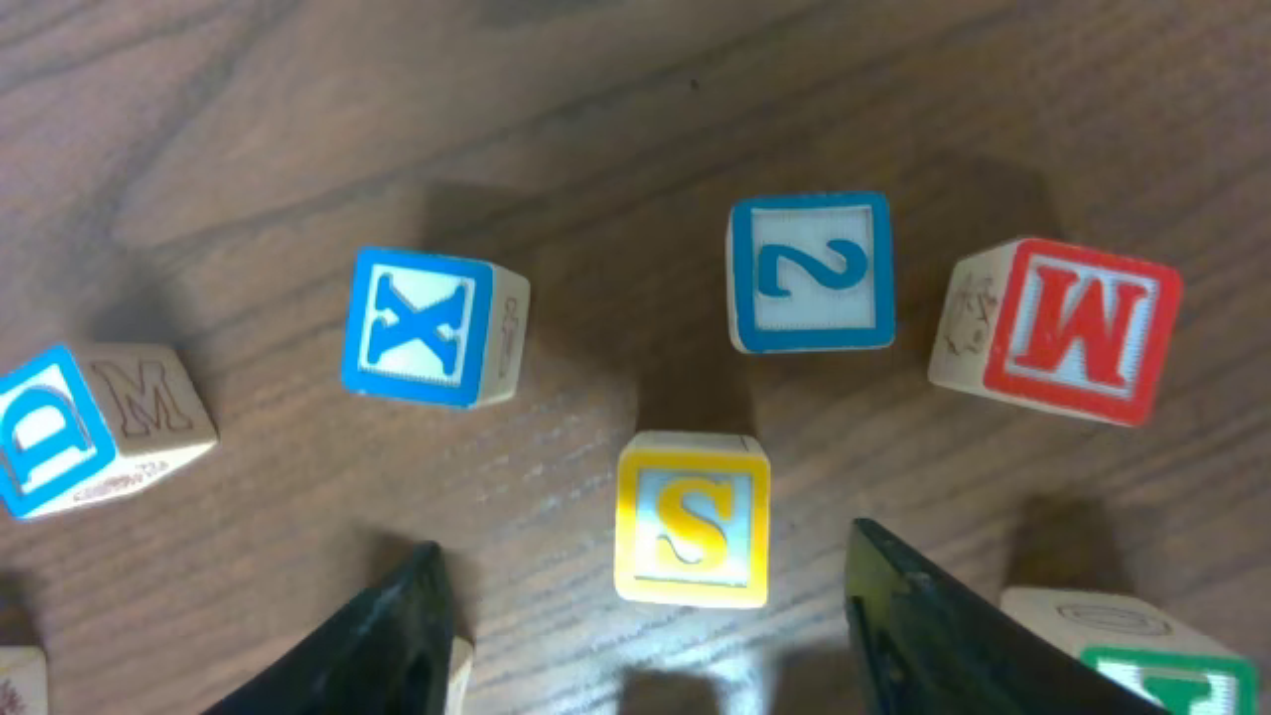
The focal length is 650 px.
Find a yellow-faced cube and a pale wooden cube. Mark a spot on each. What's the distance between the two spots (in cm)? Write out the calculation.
Yellow-faced cube: pixel (696, 477), depth ≈ 12.5 cm
Pale wooden cube: pixel (1109, 628), depth ≈ 12.4 cm
Offset across the image ≈ 8.6 cm
Depth offset = 12.5 − 12.4 = 0.1 cm
Distance = √(offset across the image² + depth offset²) = √(8.6² + 0.1²) = 8.6 cm
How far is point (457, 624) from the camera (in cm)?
16.3
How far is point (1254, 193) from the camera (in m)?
0.14
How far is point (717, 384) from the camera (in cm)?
15.6
